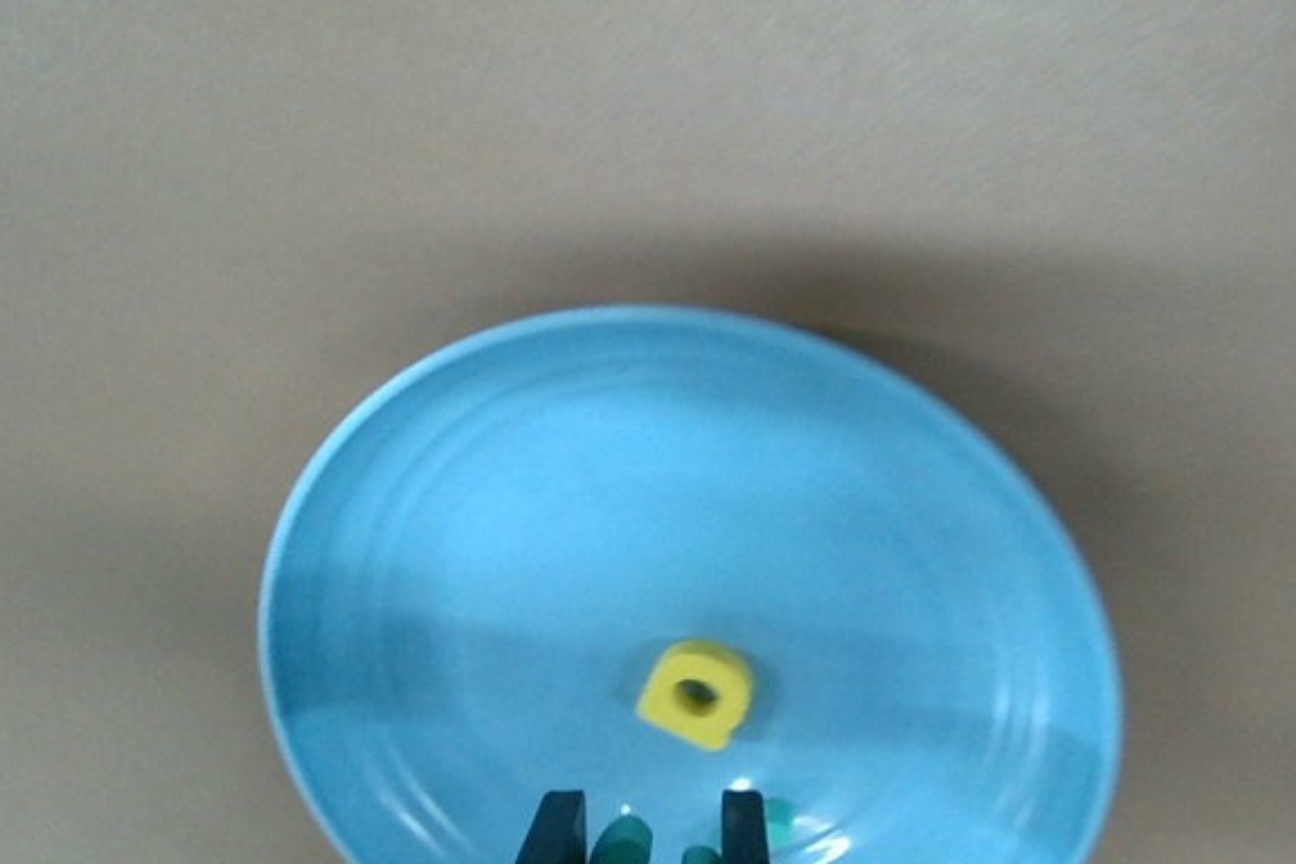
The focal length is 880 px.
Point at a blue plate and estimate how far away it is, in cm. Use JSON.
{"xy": [579, 491], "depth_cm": 20.4}
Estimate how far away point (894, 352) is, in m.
0.18
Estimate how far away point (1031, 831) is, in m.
0.20
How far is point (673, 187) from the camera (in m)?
0.18
